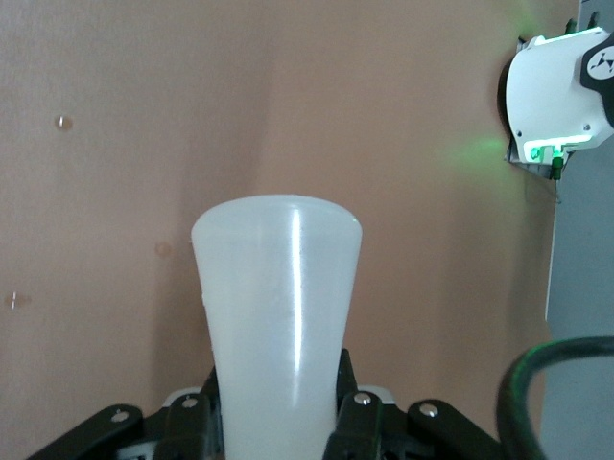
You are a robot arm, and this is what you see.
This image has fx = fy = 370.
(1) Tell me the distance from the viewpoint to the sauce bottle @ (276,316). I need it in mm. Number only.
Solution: 127
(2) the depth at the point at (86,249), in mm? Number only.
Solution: 234
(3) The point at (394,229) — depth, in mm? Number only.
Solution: 404
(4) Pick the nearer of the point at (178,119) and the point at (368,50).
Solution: point at (178,119)
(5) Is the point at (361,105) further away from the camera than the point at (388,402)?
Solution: Yes.
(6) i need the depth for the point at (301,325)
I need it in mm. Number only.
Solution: 127
